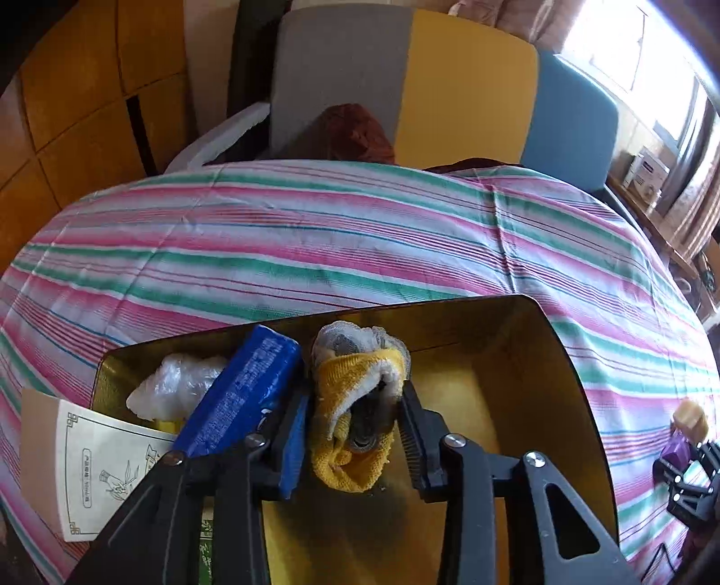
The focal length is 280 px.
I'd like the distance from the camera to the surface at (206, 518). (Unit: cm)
It's about 8.0 centimetres away.
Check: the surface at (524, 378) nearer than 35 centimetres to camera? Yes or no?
yes
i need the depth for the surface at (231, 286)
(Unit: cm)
It's about 20.6 centimetres away.
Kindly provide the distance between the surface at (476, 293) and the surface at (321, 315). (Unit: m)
Estimated: 0.141 metres.
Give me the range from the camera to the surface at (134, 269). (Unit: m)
That's 0.213 metres.
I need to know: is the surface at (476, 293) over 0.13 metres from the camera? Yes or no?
yes
